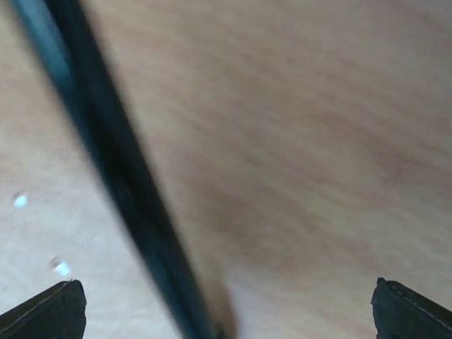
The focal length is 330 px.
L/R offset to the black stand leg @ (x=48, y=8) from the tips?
My estimate is 3.4 cm to the left.
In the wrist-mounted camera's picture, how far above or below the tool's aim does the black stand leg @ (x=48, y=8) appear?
Roughly 7.5 cm up.
